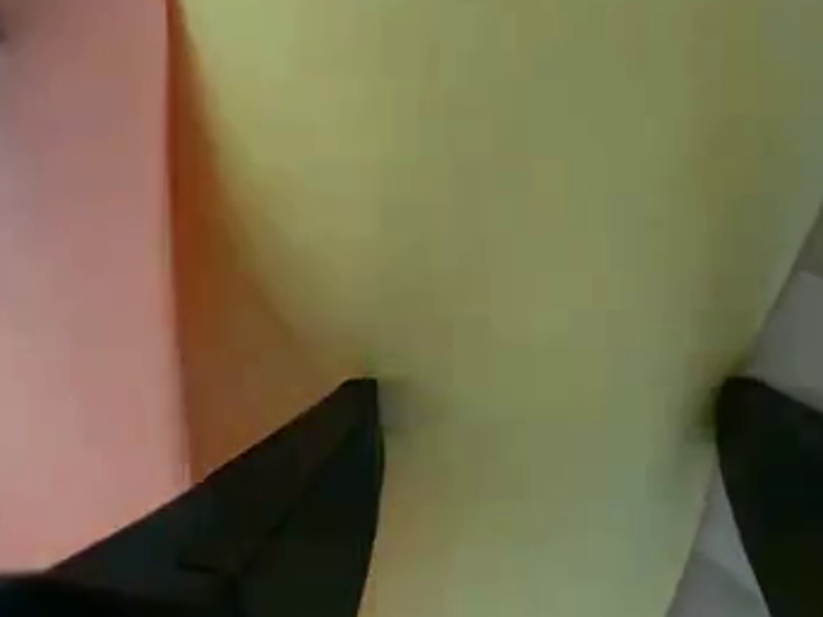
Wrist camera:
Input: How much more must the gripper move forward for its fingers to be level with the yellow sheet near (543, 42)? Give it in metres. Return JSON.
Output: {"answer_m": 0.02}
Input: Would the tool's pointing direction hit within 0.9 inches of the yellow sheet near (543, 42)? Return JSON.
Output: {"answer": false}
